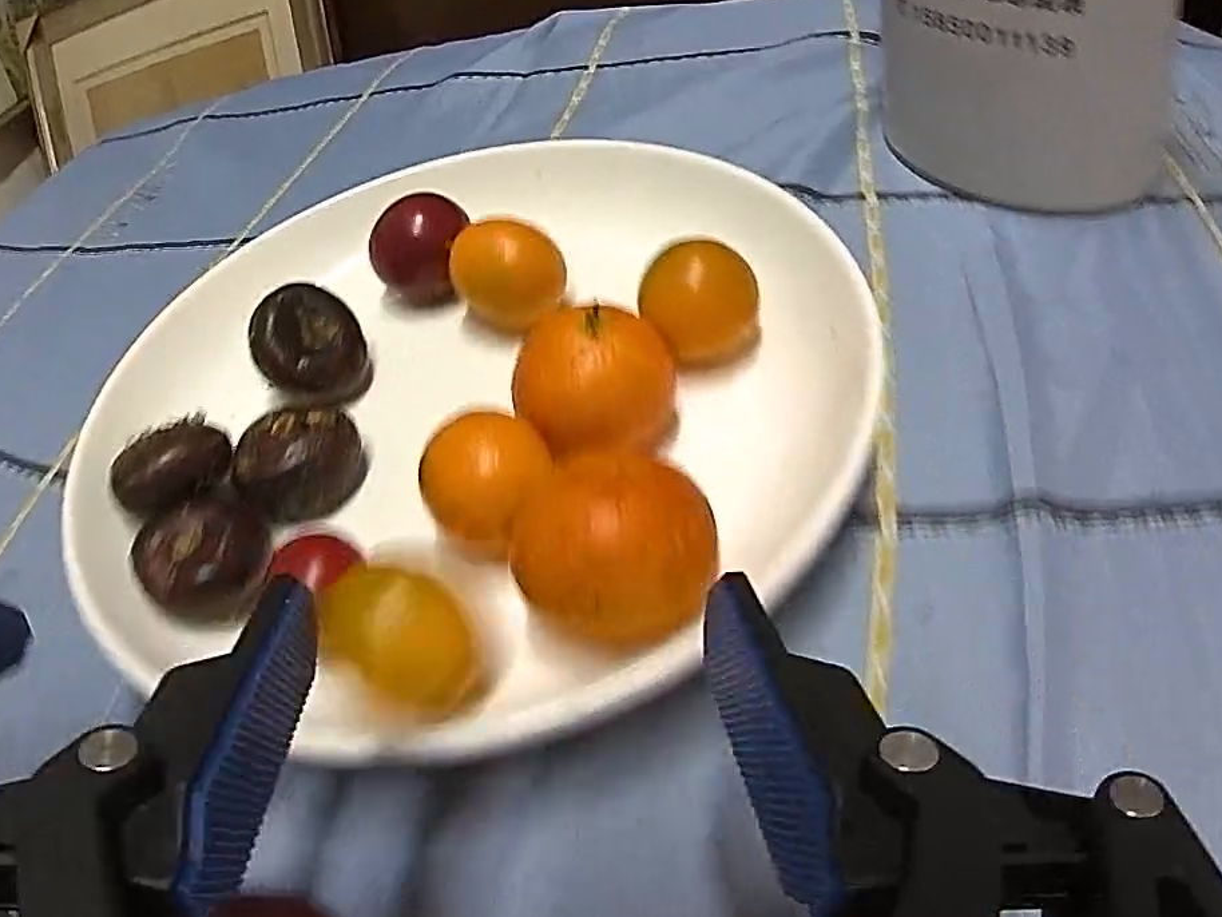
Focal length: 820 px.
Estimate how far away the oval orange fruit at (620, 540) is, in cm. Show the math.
Actual size ≈ 4.1 cm
Edge pixels: (576, 633), (658, 461)
Size in the image = √((658 - 576)² + (633 - 461)²) = 191 px
Depth = focal length · actual size / size in the image = 820 · 4.1 / 191 = 17.6 cm
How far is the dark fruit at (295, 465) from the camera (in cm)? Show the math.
Actual size ≈ 4.1 cm
Edge pixels: (232, 468), (366, 462)
Size in the image = √((366 - 232)² + (468 - 462)²) = 134 px
Depth = focal length · actual size / size in the image = 820 · 4.1 / 134 = 25.1 cm
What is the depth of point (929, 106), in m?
0.293
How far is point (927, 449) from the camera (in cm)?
21.5
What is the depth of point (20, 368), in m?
0.384
